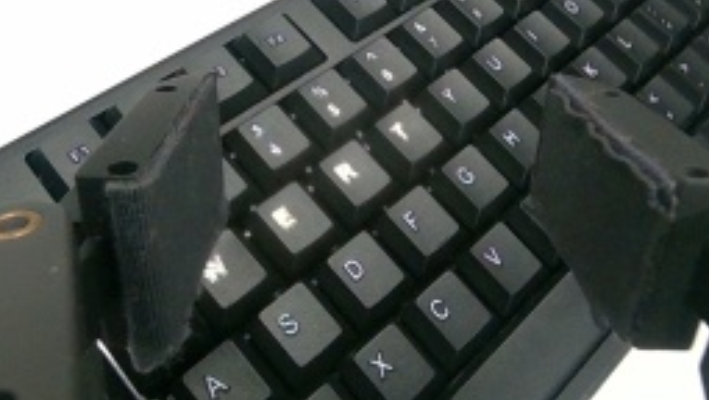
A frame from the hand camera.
What's the depth of the surface at 696,365 in this frame?
A. 0.255 m B. 0.162 m C. 0.104 m
-> B. 0.162 m
How far back from the surface at 51,306 is the surface at 251,176 along the optical axis?
A. 0.254 m B. 0.141 m C. 0.078 m D. 0.043 m
-> C. 0.078 m
Give me the range from the camera to the letter keys at 348,176.
A. 0.142 m B. 0.255 m
-> A. 0.142 m
distance from camera to the surface at 368,304?
A. 0.279 m B. 0.131 m
-> B. 0.131 m
